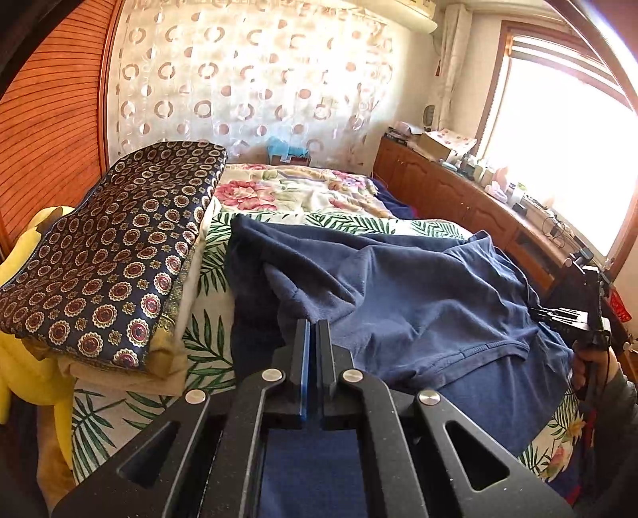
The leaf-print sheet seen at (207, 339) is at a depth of 7 inches.
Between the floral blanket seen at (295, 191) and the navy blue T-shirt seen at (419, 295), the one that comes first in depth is the navy blue T-shirt.
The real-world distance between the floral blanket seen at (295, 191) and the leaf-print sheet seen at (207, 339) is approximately 36 inches.
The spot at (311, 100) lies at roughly 62 inches from the camera.
